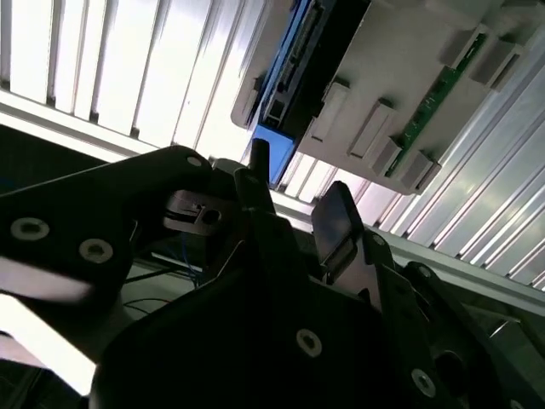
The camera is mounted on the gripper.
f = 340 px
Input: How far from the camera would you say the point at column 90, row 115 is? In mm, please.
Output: 323 mm
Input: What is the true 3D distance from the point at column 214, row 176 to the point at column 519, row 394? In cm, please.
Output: 10 cm
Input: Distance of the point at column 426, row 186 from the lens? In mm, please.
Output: 327 mm
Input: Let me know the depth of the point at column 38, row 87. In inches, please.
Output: 12 in
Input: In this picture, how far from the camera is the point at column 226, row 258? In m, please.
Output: 0.10 m
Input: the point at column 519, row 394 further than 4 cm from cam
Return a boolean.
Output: true
